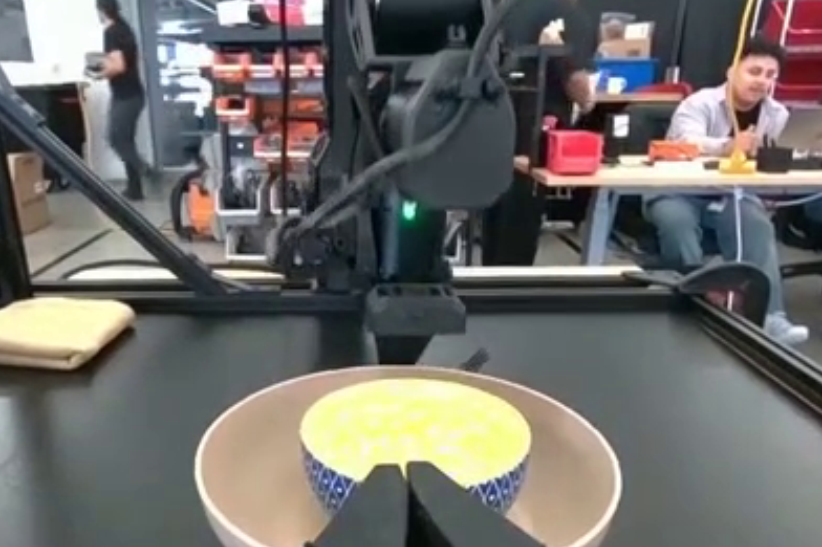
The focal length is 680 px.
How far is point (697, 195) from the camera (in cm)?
231.7
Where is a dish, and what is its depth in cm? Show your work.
Location: (418, 430)
Opposite edges: (303, 445), (529, 445)
Apparent size = 529 - 303 = 226 px
Actual size ≈ 11.1 cm
Distance from the camera = focal length × actual size / apparent size = 680 × 11.1 / 226 = 33.4 cm
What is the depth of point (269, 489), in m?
0.380
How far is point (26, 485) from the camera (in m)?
0.421
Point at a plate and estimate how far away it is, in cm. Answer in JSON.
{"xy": [563, 466], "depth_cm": 36.6}
